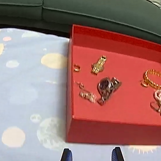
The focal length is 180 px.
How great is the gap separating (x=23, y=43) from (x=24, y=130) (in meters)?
0.212

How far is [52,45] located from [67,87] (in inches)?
5.25

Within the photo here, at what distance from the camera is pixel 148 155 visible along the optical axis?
8.44 inches

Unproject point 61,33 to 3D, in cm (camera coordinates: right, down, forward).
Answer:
(-12.1, -29.9, 112.0)

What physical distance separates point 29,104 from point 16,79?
0.193ft

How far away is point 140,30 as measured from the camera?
0.859 meters

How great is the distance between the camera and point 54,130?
221mm

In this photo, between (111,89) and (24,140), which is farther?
(111,89)

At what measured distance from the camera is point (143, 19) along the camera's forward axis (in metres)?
0.854

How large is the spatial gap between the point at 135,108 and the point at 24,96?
17.4 centimetres

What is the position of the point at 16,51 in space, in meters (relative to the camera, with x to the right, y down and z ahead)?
(-0.124, -0.059, 0.334)

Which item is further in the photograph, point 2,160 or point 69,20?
point 69,20

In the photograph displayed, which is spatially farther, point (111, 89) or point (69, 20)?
point (69, 20)

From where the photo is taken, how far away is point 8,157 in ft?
0.589

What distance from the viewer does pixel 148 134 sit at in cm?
20.5

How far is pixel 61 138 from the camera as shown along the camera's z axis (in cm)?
21.4

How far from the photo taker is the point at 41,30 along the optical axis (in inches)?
42.01
